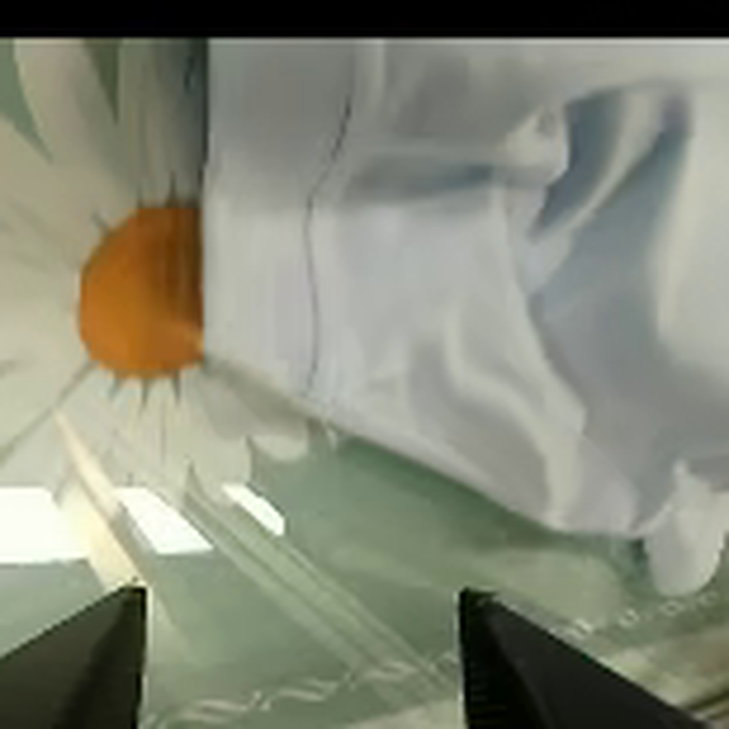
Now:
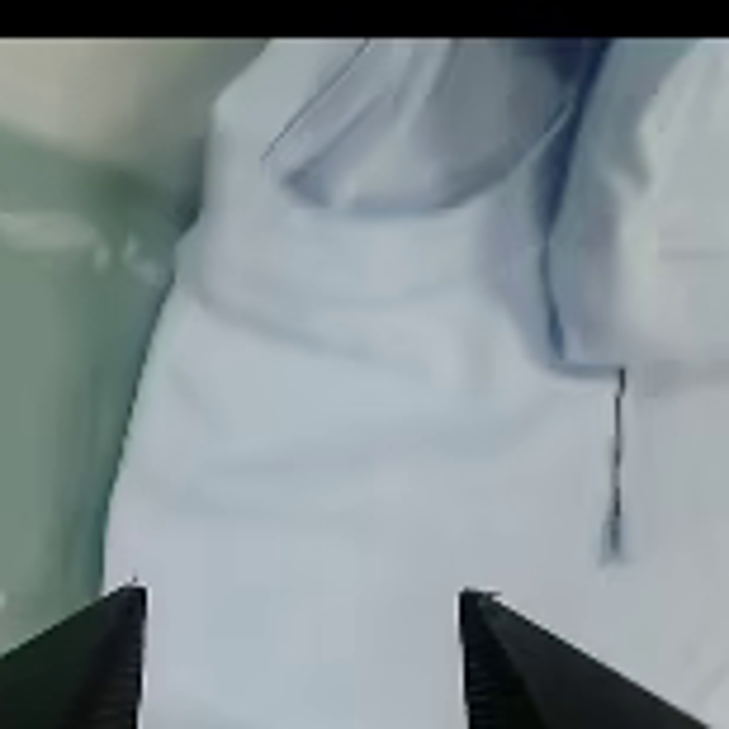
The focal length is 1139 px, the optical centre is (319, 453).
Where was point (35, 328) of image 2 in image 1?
out of view
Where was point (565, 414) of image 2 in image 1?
out of view
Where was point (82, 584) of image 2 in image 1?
out of view
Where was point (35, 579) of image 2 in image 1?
out of view
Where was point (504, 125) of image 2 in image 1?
out of view
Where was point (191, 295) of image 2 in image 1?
out of view
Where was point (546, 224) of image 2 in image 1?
out of view
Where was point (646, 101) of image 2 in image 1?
out of view
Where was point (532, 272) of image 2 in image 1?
out of view
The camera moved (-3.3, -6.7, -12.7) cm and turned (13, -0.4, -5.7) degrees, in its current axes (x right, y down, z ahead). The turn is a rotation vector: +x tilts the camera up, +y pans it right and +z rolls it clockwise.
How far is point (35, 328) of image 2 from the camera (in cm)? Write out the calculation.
Same point in image 1: out of view, so can't triangulate
Estimated depth ≈ 24.5 cm
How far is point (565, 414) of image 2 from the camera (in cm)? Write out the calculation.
Same point in image 1: out of view, so can't triangulate
Estimated depth ≈ 36.5 cm
